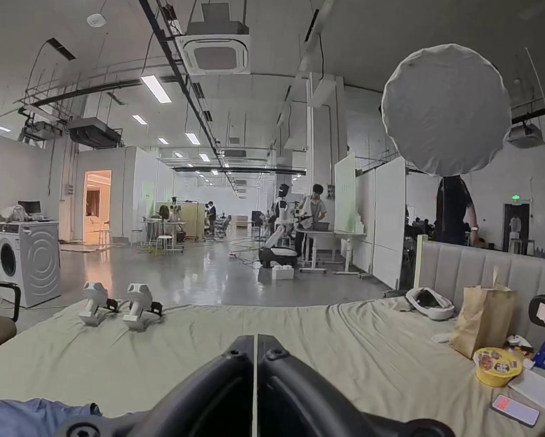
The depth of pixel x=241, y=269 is 4.33 meters.
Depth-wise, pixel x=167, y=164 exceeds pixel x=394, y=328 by 6.44 meters.
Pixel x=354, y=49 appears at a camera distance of 4.76 meters.
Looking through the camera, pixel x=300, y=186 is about 7.40 meters away.
